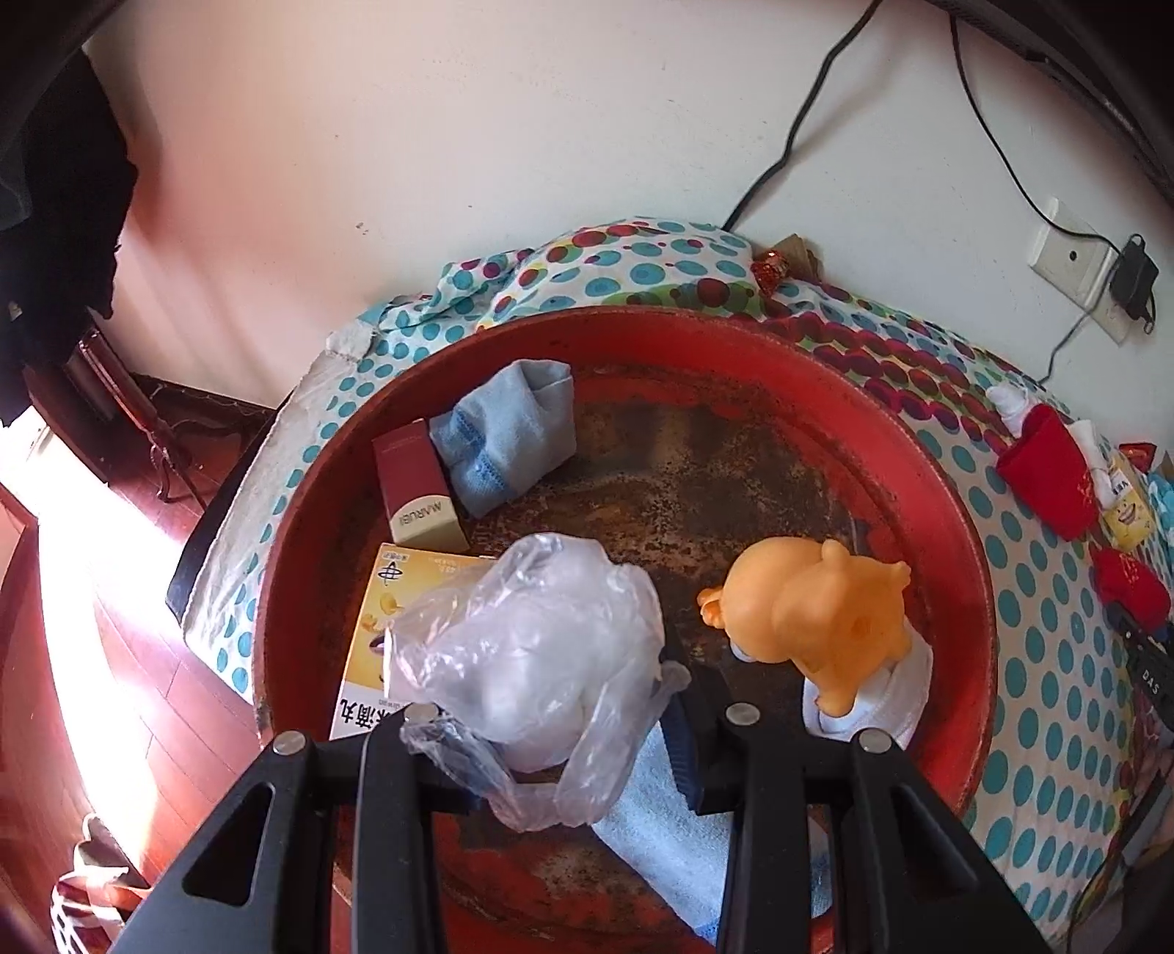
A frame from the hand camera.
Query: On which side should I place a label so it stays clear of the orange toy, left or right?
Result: Left.
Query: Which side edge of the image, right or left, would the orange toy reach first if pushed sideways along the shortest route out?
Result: Right.
